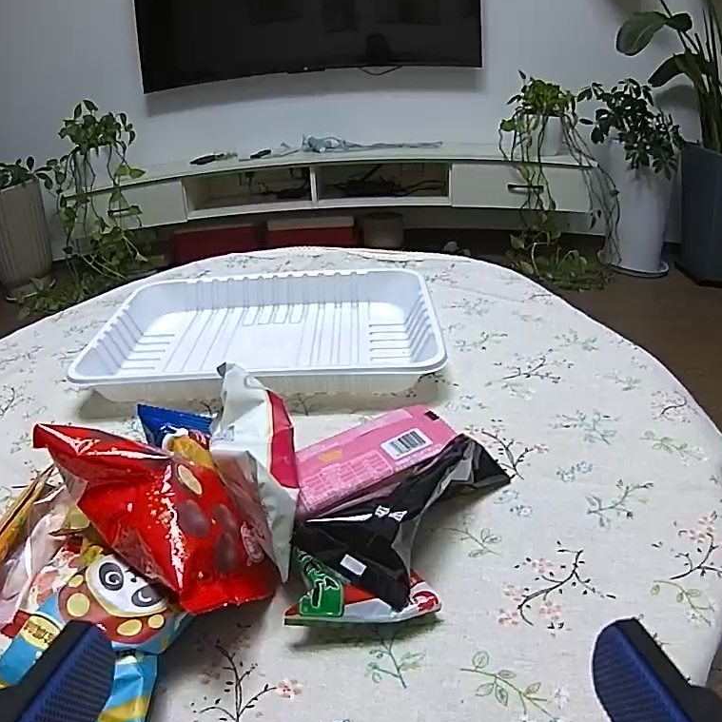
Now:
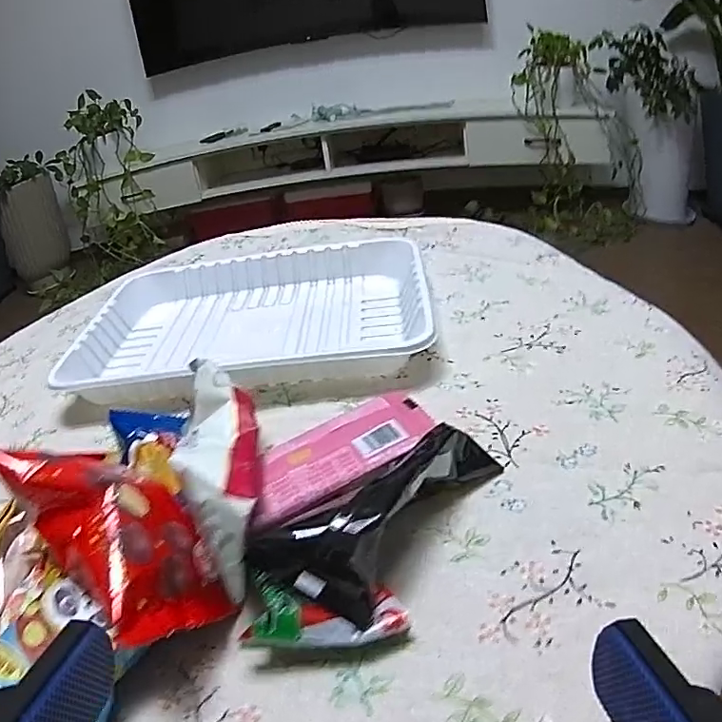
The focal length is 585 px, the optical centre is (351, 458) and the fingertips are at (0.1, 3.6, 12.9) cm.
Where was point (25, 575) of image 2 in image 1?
[52, 554]
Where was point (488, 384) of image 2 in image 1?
[491, 407]
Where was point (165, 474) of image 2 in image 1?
[206, 462]
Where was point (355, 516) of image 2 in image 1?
[395, 507]
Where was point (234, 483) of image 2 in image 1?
[277, 474]
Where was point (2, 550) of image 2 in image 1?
[28, 529]
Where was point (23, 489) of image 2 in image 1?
[73, 464]
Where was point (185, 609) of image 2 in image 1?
[233, 585]
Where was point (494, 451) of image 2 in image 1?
[501, 464]
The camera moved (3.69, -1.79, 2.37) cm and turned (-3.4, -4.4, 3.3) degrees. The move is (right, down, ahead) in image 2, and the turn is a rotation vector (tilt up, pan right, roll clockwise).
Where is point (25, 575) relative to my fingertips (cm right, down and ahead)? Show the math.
Same point in image 1: (52, 554)
Lens distortion: too large to triangulate
Estimated depth ≈ 26.8 cm
Right of the camera ≈ -17.1 cm
Down from the camera ≈ 6.1 cm
From the fingertips = (right, down, depth) - fingertips = (-17.1, 6.1, 26.8) - (0.1, 3.6, 12.9) = (-17.2, 2.5, 13.9) cm
Between the fingers? no
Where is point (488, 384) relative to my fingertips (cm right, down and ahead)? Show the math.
Same point in image 1: (491, 407)
Lens distortion: small
Corrected for the turn = (491, 407) rotated by (3.4, 4.4, -3.3) degrees = (536, 361)
Shift in x = 536 - 488 = 48 px
Pixels from centre = 536 - 351 = 185 px
Depth = (focal length · move right - pixels from centre · move ahead) / shift = (585 · 3.69 - 185 · 2.37) / 48 = (2158.65 - 438.45) / 48 = 1720.2 / 48 = 35.8 cm
Right of the camera ≈ 8.6 cm
Down from the camera ≈ -4.6 cm
From the fingertips = (right, down, depth) - fingertips = (8.6, -4.6, 35.8) - (0.1, 3.6, 12.9) = (8.5, -8.2, 22.9) cm
Between the fingers? no
